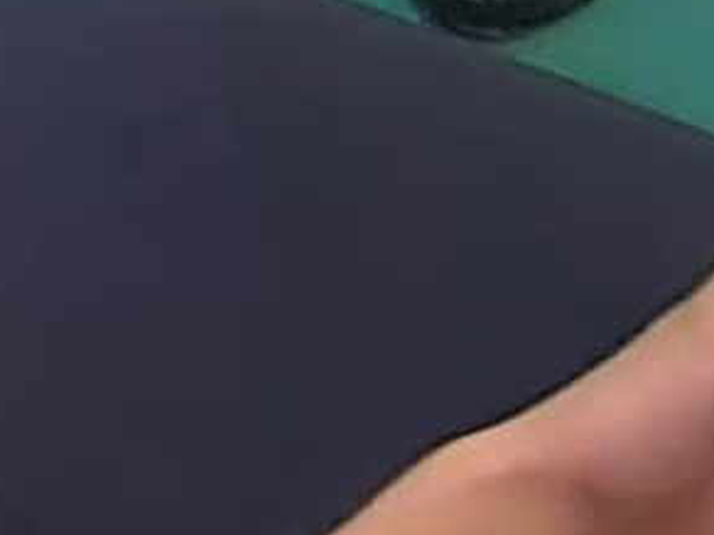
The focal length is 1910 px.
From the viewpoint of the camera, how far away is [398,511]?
0.453m

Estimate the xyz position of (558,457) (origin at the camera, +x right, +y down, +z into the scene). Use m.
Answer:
(0.047, 0.044, 0.445)

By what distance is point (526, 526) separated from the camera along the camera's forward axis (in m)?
0.449

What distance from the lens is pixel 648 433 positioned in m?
0.442

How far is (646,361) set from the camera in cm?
44.2

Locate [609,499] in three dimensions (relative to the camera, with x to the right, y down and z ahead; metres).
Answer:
(0.059, 0.054, 0.448)

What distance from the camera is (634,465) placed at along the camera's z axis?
445mm

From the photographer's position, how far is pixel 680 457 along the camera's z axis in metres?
0.445

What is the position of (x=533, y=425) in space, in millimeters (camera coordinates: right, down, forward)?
(41, 37, 445)

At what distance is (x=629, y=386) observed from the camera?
1.449ft

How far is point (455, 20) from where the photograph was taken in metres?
0.603

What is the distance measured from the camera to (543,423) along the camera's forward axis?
0.445 metres
